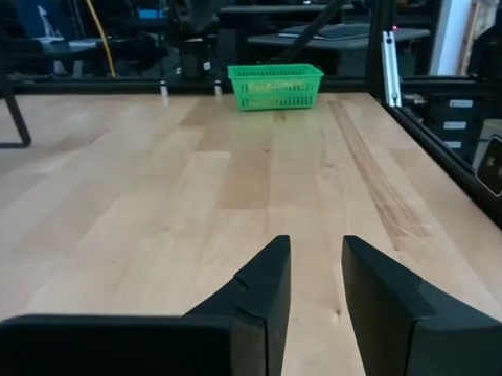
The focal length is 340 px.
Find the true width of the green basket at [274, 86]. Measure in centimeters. 13.9
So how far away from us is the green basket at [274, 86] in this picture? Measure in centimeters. 53.8
